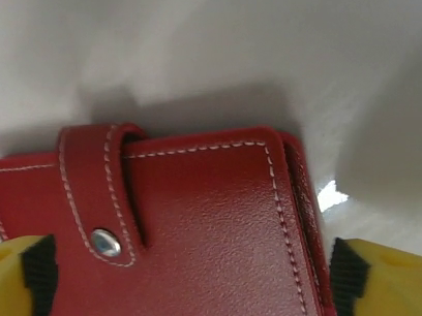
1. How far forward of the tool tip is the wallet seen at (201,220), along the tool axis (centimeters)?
1.2 cm
